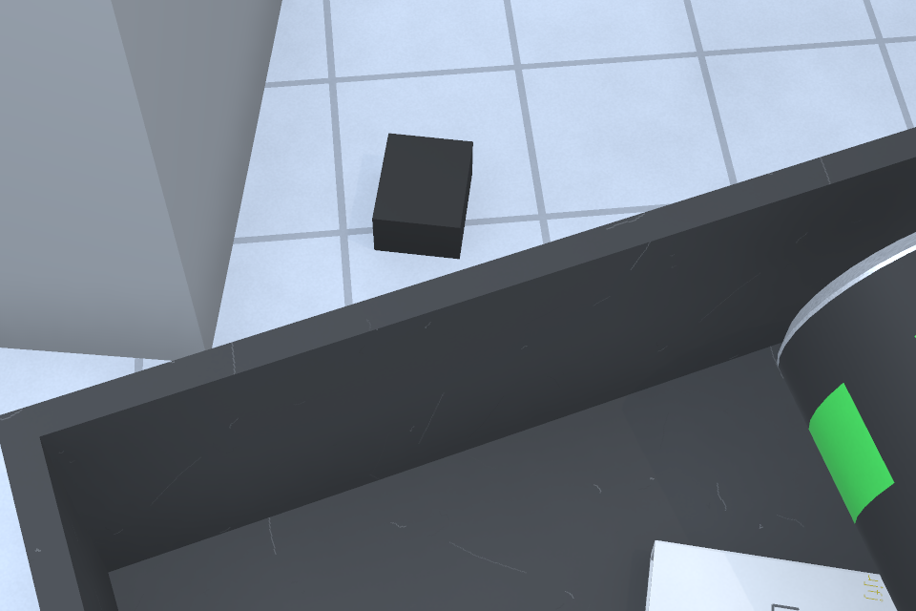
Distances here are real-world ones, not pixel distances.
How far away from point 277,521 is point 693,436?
4.30 inches

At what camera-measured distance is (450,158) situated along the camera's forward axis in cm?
41.2

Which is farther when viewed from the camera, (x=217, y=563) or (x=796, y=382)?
(x=217, y=563)

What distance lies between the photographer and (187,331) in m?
0.379

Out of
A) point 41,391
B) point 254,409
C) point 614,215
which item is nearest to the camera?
point 254,409

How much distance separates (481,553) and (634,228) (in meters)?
0.092

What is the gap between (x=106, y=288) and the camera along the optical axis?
0.365 m

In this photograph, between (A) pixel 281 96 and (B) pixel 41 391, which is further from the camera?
(A) pixel 281 96

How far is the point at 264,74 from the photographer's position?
444mm

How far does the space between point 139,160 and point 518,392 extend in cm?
10.8

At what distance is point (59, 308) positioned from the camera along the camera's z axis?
375mm

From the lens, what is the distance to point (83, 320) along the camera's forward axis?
379mm

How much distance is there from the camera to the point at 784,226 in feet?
1.119

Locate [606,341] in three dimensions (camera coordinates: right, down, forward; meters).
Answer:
(0.036, 0.009, 0.355)

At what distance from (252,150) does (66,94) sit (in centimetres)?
13.2

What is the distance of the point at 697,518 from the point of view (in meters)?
0.366

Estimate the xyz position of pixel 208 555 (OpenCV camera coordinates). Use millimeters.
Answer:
(-62, 62, 360)
